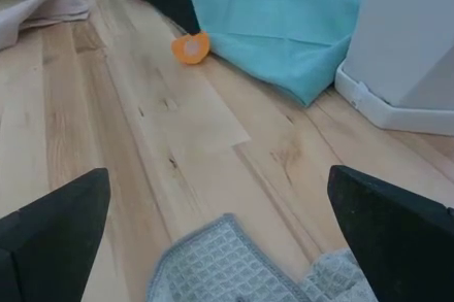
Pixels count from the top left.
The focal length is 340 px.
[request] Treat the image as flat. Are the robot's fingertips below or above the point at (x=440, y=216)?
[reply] above
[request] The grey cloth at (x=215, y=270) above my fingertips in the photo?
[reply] no
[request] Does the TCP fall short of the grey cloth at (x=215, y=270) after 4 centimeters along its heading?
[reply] yes
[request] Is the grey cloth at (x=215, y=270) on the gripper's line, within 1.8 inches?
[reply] no
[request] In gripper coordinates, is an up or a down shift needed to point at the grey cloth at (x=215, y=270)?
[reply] down
